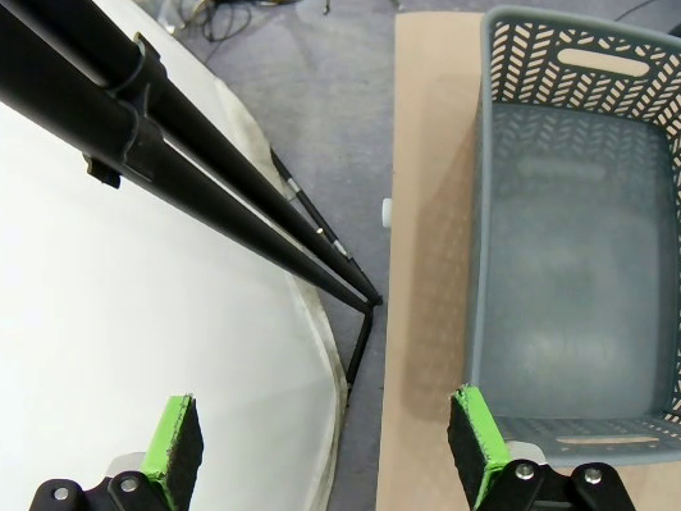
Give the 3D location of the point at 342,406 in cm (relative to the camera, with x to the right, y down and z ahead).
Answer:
(0.5, 40.5, 120.4)

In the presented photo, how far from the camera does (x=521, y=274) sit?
373 millimetres

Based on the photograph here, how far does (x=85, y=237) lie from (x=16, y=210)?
9.6 centimetres

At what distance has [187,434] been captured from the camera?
0.117 metres

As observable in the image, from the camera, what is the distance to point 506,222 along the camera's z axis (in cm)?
38.3

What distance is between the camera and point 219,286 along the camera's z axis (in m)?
0.731

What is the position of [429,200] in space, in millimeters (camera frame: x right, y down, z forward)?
(78, -48, 400)

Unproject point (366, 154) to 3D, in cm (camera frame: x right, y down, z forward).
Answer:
(7.7, -30.0, 135.4)

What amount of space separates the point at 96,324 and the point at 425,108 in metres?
0.384

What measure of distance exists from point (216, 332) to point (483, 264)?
48.9cm

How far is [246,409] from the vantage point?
2.252 ft

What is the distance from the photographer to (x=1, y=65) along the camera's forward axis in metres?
0.111

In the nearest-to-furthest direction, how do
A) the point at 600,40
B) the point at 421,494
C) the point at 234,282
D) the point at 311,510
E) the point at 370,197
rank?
the point at 600,40, the point at 421,494, the point at 234,282, the point at 311,510, the point at 370,197

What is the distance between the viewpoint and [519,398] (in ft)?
1.159

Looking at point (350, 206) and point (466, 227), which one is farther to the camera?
point (350, 206)

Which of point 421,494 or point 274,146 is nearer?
point 421,494

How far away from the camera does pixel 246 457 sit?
697mm

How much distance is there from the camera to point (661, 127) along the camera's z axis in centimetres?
37.1

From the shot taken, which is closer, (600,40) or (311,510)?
(600,40)

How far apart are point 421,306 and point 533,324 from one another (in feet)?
0.316

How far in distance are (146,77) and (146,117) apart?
2.0cm

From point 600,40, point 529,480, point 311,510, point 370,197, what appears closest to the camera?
point 529,480

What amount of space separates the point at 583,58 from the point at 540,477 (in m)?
0.367
